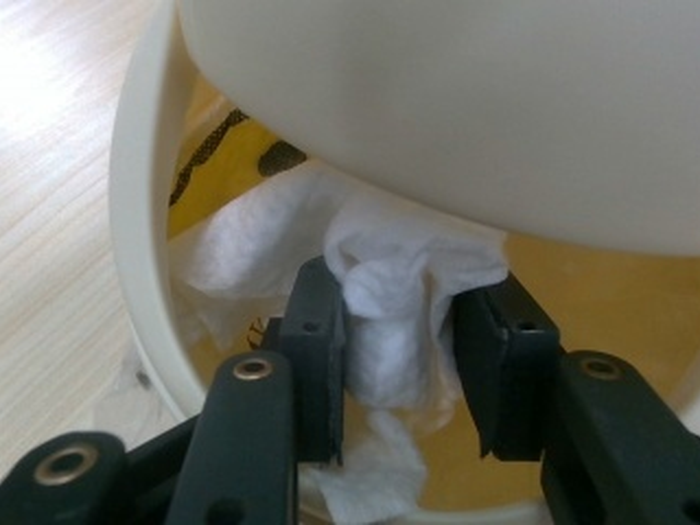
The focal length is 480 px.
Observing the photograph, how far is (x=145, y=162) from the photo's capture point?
0.080 metres

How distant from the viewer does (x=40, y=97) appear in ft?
0.974

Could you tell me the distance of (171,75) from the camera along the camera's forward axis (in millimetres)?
79

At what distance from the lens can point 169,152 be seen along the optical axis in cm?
8.4

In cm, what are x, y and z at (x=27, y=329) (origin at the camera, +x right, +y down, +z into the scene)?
(-15.1, 3.1, 22.1)

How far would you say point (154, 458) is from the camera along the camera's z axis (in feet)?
0.213

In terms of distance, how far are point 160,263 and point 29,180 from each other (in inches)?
9.27

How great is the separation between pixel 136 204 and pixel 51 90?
0.934ft

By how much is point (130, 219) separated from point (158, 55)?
1.09 inches

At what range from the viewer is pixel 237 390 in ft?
0.217

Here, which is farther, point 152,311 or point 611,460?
point 152,311

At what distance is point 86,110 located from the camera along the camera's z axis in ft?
0.965

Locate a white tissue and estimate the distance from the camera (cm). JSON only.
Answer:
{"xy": [388, 327], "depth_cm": 9.0}

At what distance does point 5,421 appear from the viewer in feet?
0.660

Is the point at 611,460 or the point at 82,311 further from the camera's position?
the point at 82,311

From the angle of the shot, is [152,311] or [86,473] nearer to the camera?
[86,473]

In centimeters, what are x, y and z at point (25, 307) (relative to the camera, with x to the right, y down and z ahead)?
(-15.5, 2.1, 22.7)
